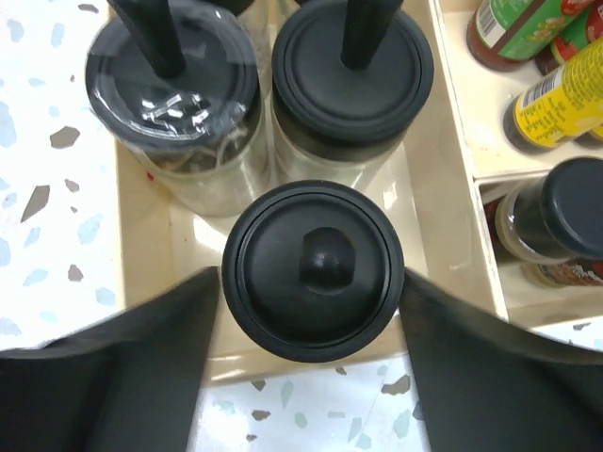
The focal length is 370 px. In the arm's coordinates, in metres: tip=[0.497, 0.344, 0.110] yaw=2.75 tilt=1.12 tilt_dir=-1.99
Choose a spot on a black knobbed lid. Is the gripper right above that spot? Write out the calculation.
Black knobbed lid: pixel (313, 263)
Going straight down, the gripper lands at: (305, 276)
Offset right in the picture ≈ -0.002 m
Offset up in the picture ≈ -0.004 m
Picture right, in the arm's axes = (cos(yaw), sin(yaw)) = (cos(2.75), sin(2.75)) = (-0.924, 0.382)
Picture up, in the arm's axes = (-sin(yaw), cos(yaw)) = (-0.382, -0.924)
Move = offset right * picture right + offset up * picture up = -0.002 * (-0.924, 0.382) + (-0.004) * (-0.382, -0.924) = (0.003, 0.003) m
Target = tip + move = (0.497, 0.344) + (0.003, 0.003) = (0.500, 0.347) m
Distance to move = sqrt(0.003^2 + 0.003^2) = 0.004 m
Lined up (within 0.02 m)? 0.004 < 0.02, so yes
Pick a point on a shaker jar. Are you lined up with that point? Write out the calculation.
Shaker jar: pixel (172, 85)
Going straight down, the gripper lands at: (305, 276)
Offset right in the picture ≈ -0.049 m
Offset up in the picture ≈ 0.062 m
Picture right, in the arm's axes = (cos(yaw), sin(yaw)) = (cos(2.75), sin(2.75)) = (-0.924, 0.382)
Picture up, in the arm's axes = (-sin(yaw), cos(yaw)) = (-0.382, -0.924)
Move = offset right * picture right + offset up * picture up = -0.049 * (-0.924, 0.382) + 0.062 * (-0.382, -0.924) = (0.022, -0.076) m
Target = tip + move = (0.497, 0.344) + (0.022, -0.076) = (0.519, 0.268) m
Distance to move = sqrt(0.022^2 + (-0.076)^2) = 0.079 m
Lined up (within 0.02 m)? 0.079 >= 0.02, so no
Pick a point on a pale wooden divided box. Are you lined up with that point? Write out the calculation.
Pale wooden divided box: pixel (455, 153)
Going straight down, the gripper lands at: (305, 276)
Offset right in the picture ≈ 0.076 m
Offset up in the picture ≈ 0.065 m
Picture right, in the arm's axes = (cos(yaw), sin(yaw)) = (cos(2.75), sin(2.75)) = (-0.924, 0.382)
Picture up, in the arm's axes = (-sin(yaw), cos(yaw)) = (-0.382, -0.924)
Move = offset right * picture right + offset up * picture up = 0.076 * (-0.924, 0.382) + 0.065 * (-0.382, -0.924) = (-0.095, -0.031) m
Target = tip + move = (0.497, 0.344) + (-0.095, -0.031) = (0.402, 0.313) m
Distance to move = sqrt((-0.095)^2 + (-0.031)^2) = 0.100 m
Lined up (within 0.02 m)? 0.100 >= 0.02, so no
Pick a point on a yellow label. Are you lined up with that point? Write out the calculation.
Yellow label: pixel (560, 108)
Going straight down, the gripper lands at: (305, 276)
Offset right in the picture ≈ 0.148 m
Offset up in the picture ≈ 0.102 m
Picture right, in the arm's axes = (cos(yaw), sin(yaw)) = (cos(2.75), sin(2.75)) = (-0.924, 0.382)
Picture up, in the arm's axes = (-sin(yaw), cos(yaw)) = (-0.382, -0.924)
Move = offset right * picture right + offset up * picture up = 0.148 * (-0.924, 0.382) + 0.102 * (-0.382, -0.924) = (-0.176, -0.038) m
Target = tip + move = (0.497, 0.344) + (-0.176, -0.038) = (0.321, 0.306) m
Distance to move = sqrt((-0.176)^2 + (-0.038)^2) = 0.180 m
Lined up (within 0.02 m)? 0.180 >= 0.02, so no
